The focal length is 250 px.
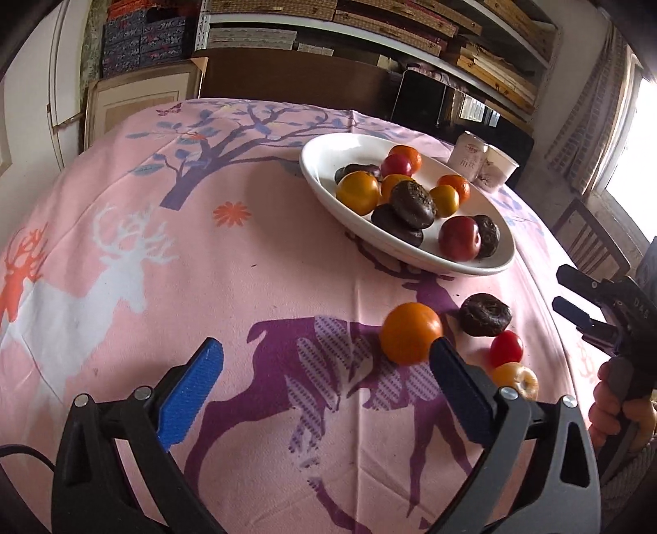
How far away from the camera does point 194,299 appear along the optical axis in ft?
0.46

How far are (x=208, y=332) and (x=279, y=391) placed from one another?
0.05 metres

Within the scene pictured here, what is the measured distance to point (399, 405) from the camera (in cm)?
12.6

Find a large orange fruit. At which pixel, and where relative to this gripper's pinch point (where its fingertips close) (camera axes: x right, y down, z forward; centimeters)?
(411, 339), offset (4.7, 0.3, -0.3)

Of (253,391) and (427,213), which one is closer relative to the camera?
(253,391)

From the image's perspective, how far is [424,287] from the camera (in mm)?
193

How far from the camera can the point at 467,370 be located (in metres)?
0.08

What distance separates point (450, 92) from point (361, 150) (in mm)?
1007

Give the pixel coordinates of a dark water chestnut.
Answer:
[485,314]

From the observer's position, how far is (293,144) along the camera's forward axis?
0.32 m

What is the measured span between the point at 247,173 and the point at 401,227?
0.17 metres

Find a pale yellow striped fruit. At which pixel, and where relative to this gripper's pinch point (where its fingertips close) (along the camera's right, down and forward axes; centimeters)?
[515, 380], offset (12.1, 3.5, -1.6)

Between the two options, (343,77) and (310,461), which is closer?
(310,461)

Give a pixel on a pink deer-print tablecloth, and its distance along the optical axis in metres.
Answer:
[230, 267], 0.163 metres

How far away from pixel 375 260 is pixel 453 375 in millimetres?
126

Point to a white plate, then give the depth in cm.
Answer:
(329, 154), 27.6 cm

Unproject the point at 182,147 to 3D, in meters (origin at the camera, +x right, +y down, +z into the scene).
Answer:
(-0.189, -0.162, 0.265)

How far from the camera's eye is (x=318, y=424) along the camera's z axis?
11.2 centimetres

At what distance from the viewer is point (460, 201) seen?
27.6 centimetres

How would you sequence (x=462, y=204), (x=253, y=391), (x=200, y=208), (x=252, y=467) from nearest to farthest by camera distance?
(x=252, y=467) < (x=253, y=391) < (x=200, y=208) < (x=462, y=204)

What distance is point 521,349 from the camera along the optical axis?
0.466ft

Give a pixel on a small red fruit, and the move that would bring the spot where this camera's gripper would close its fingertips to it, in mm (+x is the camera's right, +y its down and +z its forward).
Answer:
(506, 348), offset (133, 22, 13)

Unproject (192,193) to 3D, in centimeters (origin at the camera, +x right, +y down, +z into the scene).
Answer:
(-12.5, -7.2, 20.6)
